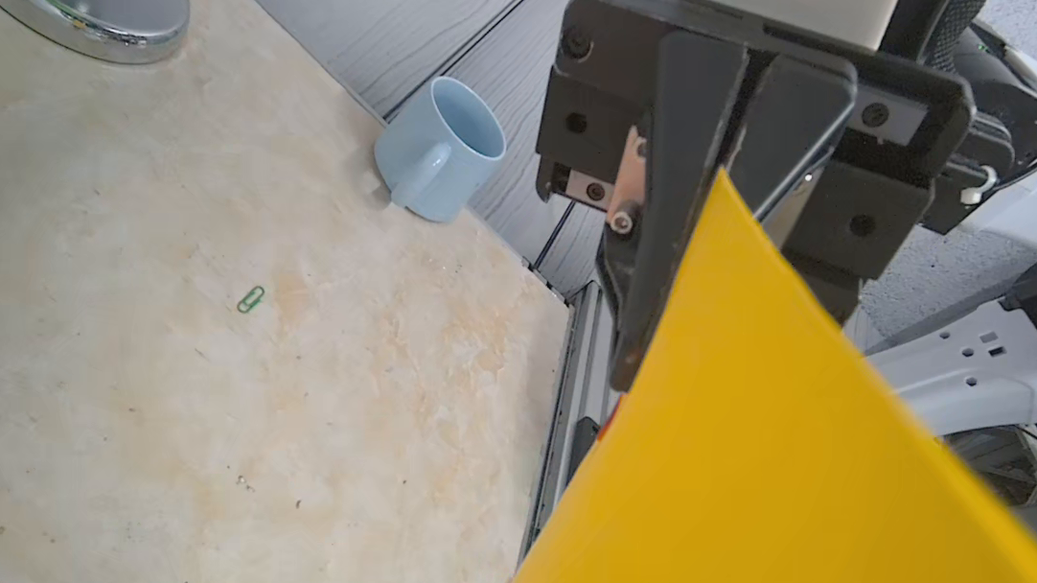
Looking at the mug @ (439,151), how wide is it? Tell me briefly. Best guess: 5.0 in.
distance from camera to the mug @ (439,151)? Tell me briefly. Approximately 21.8 in.
